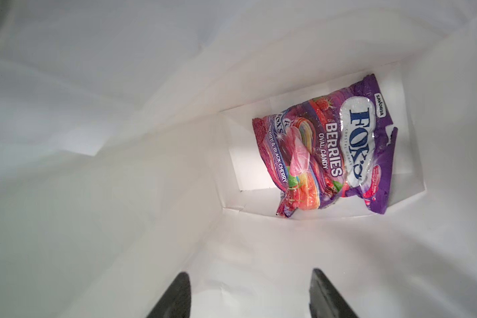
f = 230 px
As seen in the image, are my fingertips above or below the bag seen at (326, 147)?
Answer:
Below
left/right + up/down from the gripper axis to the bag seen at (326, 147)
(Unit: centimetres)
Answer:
Right by 9.5 cm / down by 2.4 cm
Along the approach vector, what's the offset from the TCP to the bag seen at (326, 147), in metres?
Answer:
0.174 m
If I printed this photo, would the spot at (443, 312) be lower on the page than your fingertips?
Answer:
Yes
